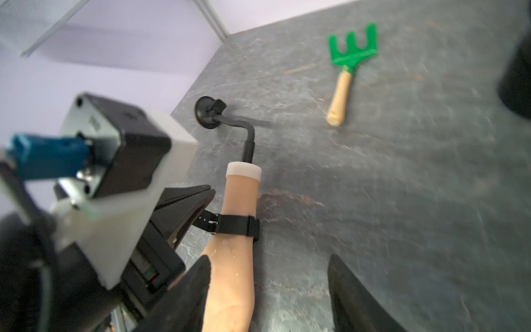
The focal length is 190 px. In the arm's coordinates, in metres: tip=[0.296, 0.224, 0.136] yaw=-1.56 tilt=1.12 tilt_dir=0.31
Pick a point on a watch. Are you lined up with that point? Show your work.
Watch: at (235, 225)
Spot straight below the gripper: (333, 279)
Gap right in the image ≈ -0.091 m
Gap up in the image ≈ 0.050 m
Image right, in the arm's axes = (cos(yaw), sin(yaw)) = (cos(-1.56), sin(-1.56)) = (0.011, -1.000)
Image up, in the arm's axes = (-sin(yaw), cos(yaw)) = (1.000, 0.011)
Move = gap right × image right + gap up × image up = -0.091 × (0.011, -1.000) + 0.050 × (1.000, 0.011) = (0.049, 0.092) m
New position = tip + move = (0.296, 0.224) + (0.049, 0.092) = (0.345, 0.316) m
Length of the move = √(0.049² + 0.092²) = 0.104 m
Lined up (within 0.02 m)? 0.104 ≥ 0.02, so no
